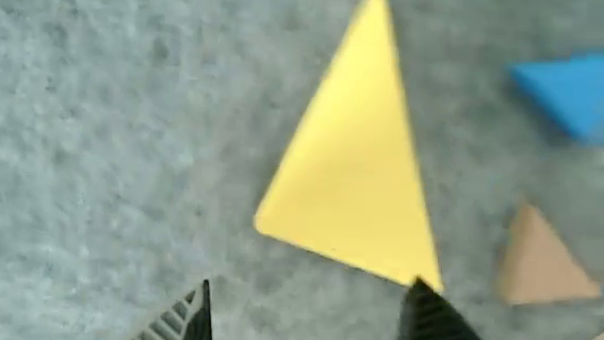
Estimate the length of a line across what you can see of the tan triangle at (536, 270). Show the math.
Actual span ≈ 2.4 cm
Edge pixels: (503, 298), (565, 247)
Span in the image = √((565 − 503)² + (298 − 247)²) = 80 px
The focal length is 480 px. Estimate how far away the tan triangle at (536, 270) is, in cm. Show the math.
Distance from the camera = focal length × actual span ÷ span in the image = 480 × 2.4 ÷ 80 = 14.4 cm
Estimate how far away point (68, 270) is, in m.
0.15
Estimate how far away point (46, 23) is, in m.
0.12
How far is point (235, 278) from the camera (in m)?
0.16
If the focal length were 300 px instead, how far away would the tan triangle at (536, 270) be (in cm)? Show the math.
Distance from the camera = focal length × actual span ÷ span in the image = 300 × 2.4 ÷ 80 = 9.0 cm
